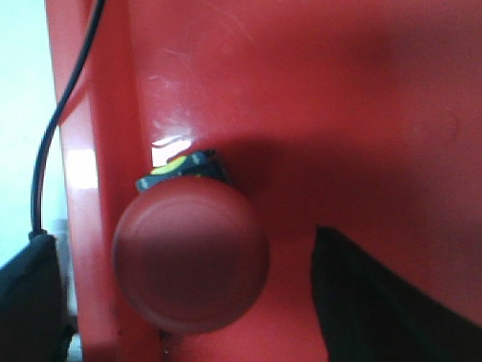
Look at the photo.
Q1. Do you need to move left to be aligned with the red tray near [311, 64]?
A1. No.

Q2. What depth does the camera see the red tray near [311, 64] at?
A2. 7 inches.

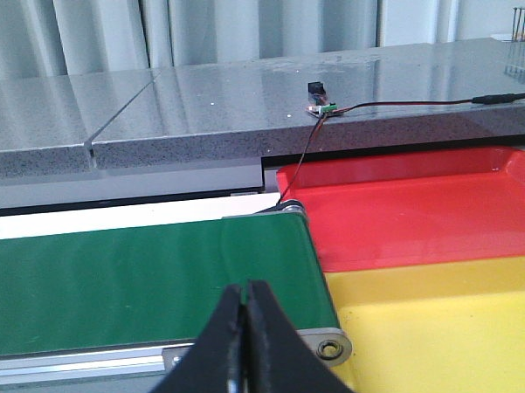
Q3. Do you need to move left to be aligned with the yellow tray near [438, 341]?
A3. No.

Q4. What depth does the camera see the yellow tray near [438, 341] at?
A4. 13 inches.

